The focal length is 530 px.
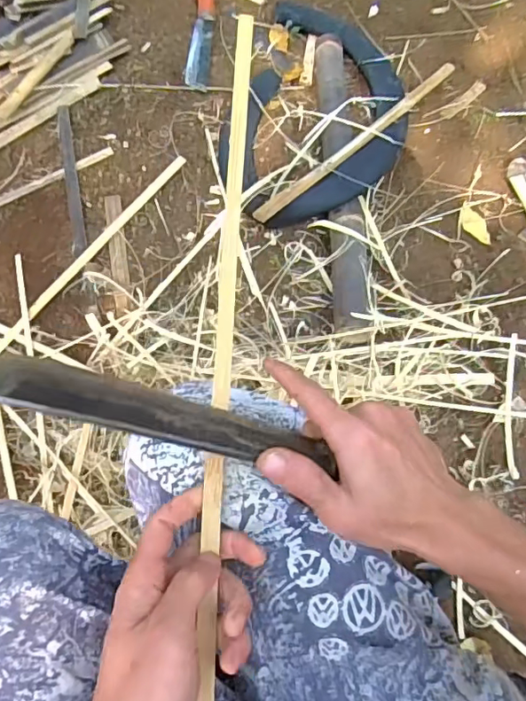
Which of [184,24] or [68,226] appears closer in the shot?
[68,226]

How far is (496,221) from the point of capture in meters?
0.999

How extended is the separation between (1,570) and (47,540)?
32mm

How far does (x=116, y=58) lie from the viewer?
3.495ft

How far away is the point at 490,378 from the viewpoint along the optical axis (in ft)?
2.768

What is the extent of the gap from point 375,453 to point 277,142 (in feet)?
3.021

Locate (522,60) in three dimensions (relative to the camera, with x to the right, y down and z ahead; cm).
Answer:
(59.9, -67.1, 122.2)

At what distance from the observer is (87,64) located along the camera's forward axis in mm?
1042

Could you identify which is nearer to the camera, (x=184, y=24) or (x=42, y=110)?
(x=42, y=110)

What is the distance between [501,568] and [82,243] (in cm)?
84.5

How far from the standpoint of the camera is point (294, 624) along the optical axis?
1.181ft

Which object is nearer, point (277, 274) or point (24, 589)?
point (24, 589)

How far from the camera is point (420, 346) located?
2.855 ft

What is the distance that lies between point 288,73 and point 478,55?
442 mm

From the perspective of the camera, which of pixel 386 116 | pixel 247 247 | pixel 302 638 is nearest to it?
pixel 302 638

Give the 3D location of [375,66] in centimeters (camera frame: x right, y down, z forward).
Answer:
(24.6, -62.1, 115.2)

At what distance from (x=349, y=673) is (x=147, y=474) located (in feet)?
0.645

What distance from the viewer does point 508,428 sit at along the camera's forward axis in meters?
0.813

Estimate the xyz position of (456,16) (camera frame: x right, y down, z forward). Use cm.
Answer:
(47.6, -82.3, 129.9)

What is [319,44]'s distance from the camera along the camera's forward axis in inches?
46.34

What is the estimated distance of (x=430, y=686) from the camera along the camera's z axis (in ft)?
1.263

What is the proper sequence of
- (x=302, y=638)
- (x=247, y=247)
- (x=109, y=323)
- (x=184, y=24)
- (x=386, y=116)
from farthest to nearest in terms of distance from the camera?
1. (x=184, y=24)
2. (x=386, y=116)
3. (x=247, y=247)
4. (x=109, y=323)
5. (x=302, y=638)

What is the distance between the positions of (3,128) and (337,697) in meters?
1.077
